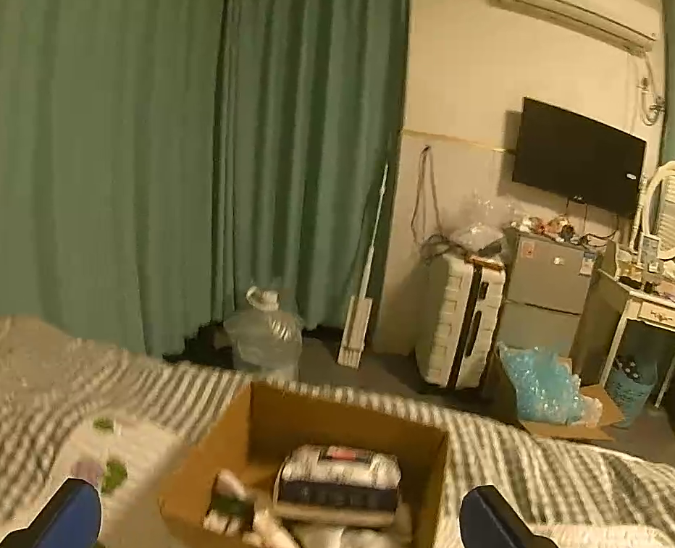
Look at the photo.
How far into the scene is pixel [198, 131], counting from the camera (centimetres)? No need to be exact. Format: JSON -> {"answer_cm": 195}
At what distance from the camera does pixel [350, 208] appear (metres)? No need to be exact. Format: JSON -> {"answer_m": 2.27}
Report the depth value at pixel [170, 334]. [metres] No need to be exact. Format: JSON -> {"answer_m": 1.90}
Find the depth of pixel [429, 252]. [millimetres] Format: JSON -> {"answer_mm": 2186}
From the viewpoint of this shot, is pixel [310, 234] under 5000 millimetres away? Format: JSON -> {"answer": true}
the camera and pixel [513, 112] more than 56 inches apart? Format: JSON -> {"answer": true}
